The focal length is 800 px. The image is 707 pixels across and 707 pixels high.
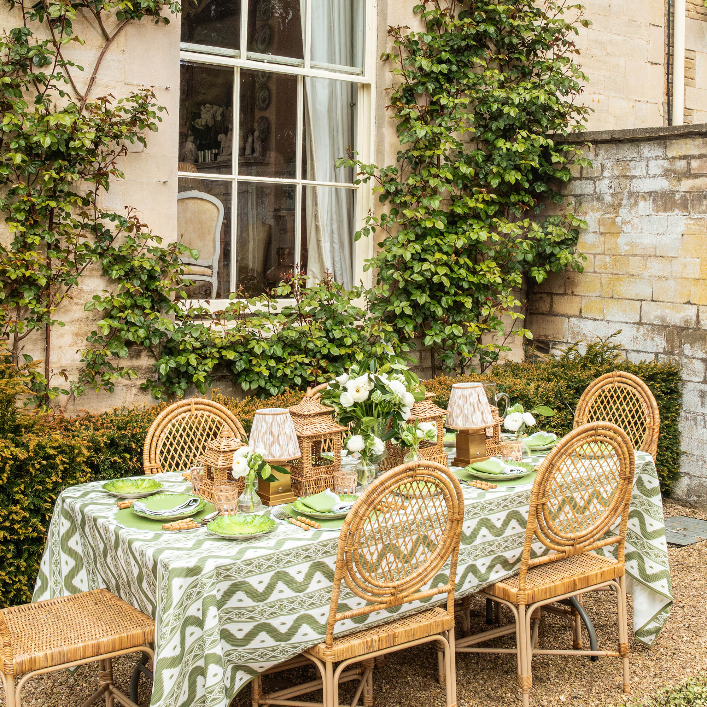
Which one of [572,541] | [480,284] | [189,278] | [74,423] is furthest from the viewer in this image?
[480,284]

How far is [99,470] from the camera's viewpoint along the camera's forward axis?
3.62 meters

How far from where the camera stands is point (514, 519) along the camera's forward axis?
2.99 metres

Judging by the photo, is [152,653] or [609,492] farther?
[609,492]

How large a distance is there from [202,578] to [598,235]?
15.4 ft

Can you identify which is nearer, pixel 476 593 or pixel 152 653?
pixel 152 653

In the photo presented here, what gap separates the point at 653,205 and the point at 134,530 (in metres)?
4.53

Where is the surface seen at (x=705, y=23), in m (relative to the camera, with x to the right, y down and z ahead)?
(3.42, -3.22, 7.82)

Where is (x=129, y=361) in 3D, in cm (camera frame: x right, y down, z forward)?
(-131, 5, 470)

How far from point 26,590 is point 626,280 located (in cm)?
449

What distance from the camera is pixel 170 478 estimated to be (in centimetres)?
314

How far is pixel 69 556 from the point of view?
2912 millimetres

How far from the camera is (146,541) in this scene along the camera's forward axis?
242 cm

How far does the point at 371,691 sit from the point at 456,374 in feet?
11.4

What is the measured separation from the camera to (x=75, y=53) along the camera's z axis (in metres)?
4.39

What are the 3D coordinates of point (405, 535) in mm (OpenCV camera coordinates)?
(162, 565, 2498)

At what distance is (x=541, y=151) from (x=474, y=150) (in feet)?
1.91

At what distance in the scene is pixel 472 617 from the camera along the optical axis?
3703 millimetres

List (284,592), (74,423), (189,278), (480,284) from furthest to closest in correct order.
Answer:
(480,284), (189,278), (74,423), (284,592)

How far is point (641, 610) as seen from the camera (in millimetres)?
3475

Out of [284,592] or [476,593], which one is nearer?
[284,592]

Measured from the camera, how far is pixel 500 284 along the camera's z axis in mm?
5949

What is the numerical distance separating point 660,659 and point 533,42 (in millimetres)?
4563
